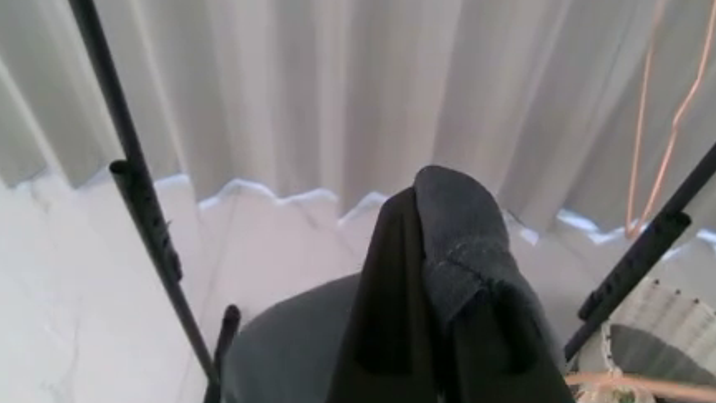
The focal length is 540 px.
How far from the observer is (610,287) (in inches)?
32.54

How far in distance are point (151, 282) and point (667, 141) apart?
1.355 meters

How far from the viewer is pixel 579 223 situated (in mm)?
1610

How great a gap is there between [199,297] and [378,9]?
830mm

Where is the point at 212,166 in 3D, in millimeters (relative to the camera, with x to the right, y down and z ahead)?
(-405, -96, 1540)

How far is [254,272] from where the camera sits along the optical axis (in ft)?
4.767

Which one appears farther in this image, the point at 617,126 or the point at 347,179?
the point at 347,179

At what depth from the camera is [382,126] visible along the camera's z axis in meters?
1.409

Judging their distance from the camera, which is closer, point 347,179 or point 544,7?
point 544,7

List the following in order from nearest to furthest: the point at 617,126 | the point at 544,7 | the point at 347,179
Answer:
the point at 544,7, the point at 617,126, the point at 347,179

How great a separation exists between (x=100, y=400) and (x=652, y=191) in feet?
4.890

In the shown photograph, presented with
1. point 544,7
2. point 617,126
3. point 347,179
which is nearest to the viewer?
point 544,7

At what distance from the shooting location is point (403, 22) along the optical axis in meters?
1.176

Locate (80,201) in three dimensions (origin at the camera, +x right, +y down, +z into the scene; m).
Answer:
(-0.780, 0.002, 1.544)

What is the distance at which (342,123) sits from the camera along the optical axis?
1.359 metres

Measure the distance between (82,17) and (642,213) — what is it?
1494 millimetres

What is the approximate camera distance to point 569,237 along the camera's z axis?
1.596m

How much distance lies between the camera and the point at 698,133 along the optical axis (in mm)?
1292

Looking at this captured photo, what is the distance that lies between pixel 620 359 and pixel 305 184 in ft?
3.081

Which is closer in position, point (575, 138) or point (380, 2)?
point (380, 2)

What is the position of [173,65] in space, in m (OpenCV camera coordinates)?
(-0.425, -0.313, 1.273)

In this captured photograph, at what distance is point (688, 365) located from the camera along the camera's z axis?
1.032m

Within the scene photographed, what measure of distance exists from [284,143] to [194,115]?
0.236 metres
